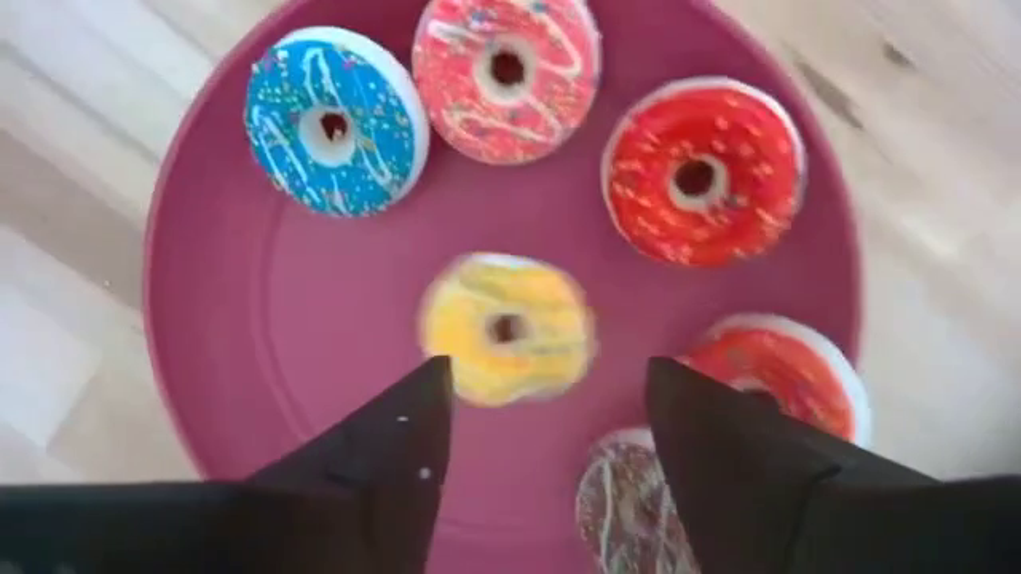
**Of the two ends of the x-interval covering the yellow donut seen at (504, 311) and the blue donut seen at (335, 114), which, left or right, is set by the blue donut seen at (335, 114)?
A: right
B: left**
B

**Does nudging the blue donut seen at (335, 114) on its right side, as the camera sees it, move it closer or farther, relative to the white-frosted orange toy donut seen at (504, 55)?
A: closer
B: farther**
B

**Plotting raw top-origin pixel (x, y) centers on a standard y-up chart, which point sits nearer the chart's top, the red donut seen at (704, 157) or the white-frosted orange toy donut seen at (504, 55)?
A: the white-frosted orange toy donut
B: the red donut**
B

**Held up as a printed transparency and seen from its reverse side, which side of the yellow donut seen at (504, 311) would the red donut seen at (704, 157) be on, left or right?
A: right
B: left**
B

